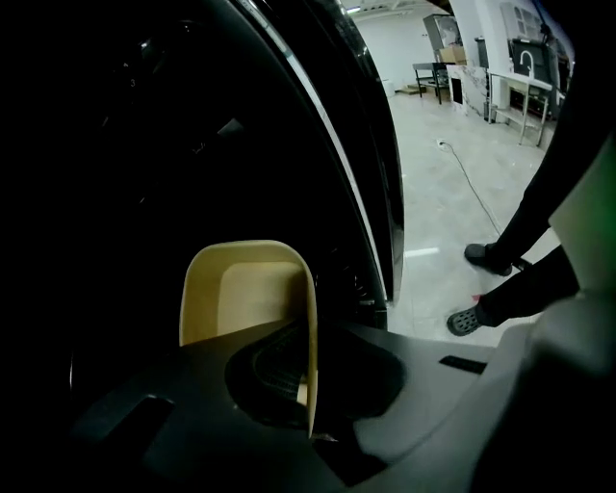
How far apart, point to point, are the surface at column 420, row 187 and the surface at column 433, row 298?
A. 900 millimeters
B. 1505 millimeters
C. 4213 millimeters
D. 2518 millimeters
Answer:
A
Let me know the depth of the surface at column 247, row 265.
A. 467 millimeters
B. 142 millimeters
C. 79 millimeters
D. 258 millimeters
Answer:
B
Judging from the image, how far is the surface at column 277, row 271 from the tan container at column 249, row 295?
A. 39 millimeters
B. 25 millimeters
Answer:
A
